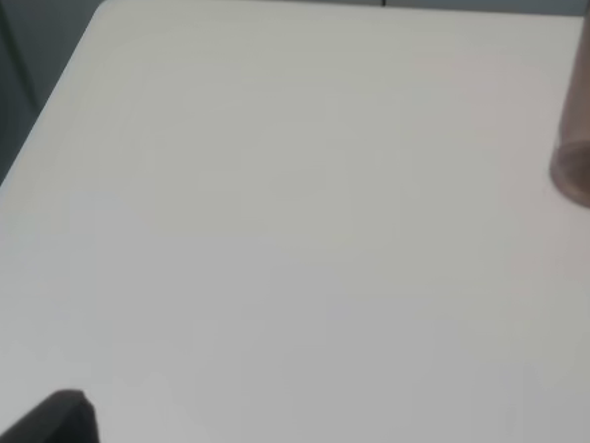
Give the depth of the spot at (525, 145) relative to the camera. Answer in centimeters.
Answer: roughly 56.0 centimeters
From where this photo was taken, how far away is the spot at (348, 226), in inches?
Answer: roughly 20.1 inches
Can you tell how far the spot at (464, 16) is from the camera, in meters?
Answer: roughly 0.664 meters
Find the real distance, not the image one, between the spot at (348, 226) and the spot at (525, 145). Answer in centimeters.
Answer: roughly 14.7 centimeters
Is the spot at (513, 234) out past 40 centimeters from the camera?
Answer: yes
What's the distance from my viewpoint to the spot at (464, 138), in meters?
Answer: roughly 0.566 meters
